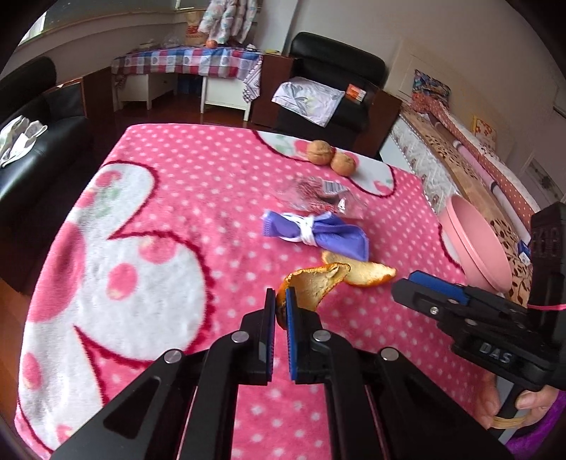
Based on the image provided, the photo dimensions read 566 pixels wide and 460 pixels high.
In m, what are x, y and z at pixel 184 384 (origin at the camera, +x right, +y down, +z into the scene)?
(-0.035, 0.052, 0.060)

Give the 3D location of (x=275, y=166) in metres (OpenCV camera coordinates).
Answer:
(-0.008, -0.096, 0.273)

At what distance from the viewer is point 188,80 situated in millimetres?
1508

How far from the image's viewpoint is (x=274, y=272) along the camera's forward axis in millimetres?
184

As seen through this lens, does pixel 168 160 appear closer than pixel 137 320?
No

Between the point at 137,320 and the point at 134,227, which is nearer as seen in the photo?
the point at 137,320

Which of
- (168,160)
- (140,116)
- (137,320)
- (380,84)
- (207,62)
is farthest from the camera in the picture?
(380,84)

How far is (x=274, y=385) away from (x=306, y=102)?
1.411 meters

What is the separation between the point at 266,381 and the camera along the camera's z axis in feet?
0.216

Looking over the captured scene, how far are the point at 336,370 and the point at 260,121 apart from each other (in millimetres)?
1582

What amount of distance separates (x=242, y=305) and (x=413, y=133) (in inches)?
50.21

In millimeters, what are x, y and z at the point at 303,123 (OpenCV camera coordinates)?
(145, -777, 1302)

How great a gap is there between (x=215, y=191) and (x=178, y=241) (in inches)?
2.85

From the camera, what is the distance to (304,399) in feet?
0.406

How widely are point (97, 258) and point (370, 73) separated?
6.636 ft

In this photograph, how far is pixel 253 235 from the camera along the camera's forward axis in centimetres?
20.2

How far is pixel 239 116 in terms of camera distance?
1.461 meters

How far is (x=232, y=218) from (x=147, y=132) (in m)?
0.215

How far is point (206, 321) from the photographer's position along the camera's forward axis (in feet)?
0.473

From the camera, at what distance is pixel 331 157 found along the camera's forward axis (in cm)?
28.9

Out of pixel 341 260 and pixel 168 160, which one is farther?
pixel 168 160

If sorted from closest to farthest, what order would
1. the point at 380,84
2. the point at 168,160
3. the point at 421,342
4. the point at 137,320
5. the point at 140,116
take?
the point at 137,320 → the point at 421,342 → the point at 168,160 → the point at 140,116 → the point at 380,84

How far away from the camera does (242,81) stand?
3.845 ft
